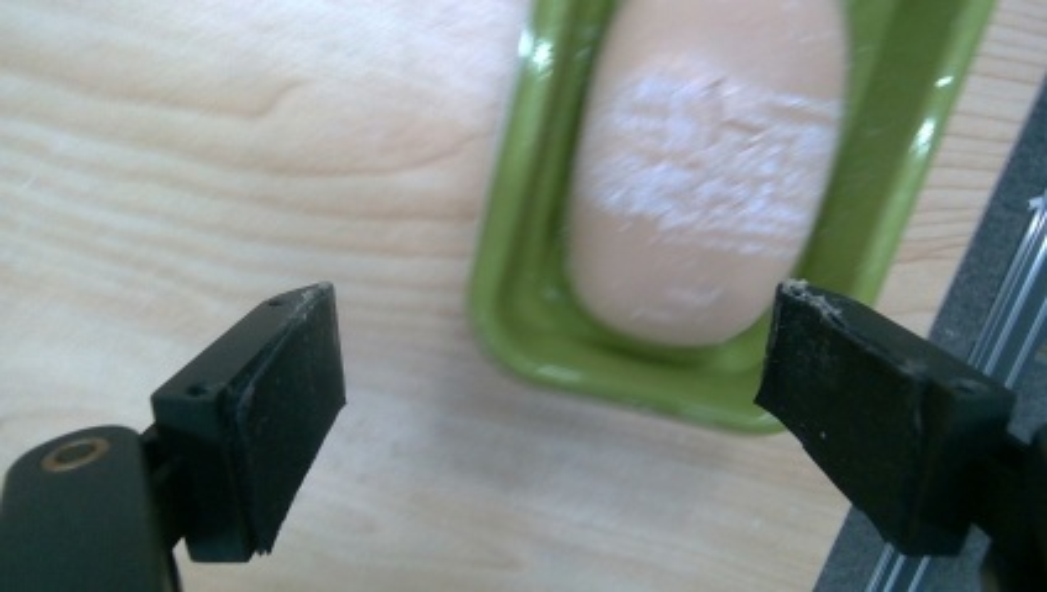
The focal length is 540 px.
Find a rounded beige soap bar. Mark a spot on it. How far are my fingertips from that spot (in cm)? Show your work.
Where the fingertips would meet: at (565, 326), depth ≈ 11.2 cm
Rounded beige soap bar: at (707, 149), depth ≈ 11.6 cm
Ahead = object depth - fingertip depth = 11.6 - 11.2 = 0.4 cm
Right of the fingertips ≈ 3.1 cm
Down from the fingertips ≈ -3.8 cm
Distance = √(ahead² + right² + down²) = √(0.4² + 3.1² + (-3.8)²) = 4.9 cm
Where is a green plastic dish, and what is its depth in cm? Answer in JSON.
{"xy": [914, 38], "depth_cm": 12.5}
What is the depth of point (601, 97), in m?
0.115
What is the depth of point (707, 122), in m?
0.114
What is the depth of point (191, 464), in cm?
6.4
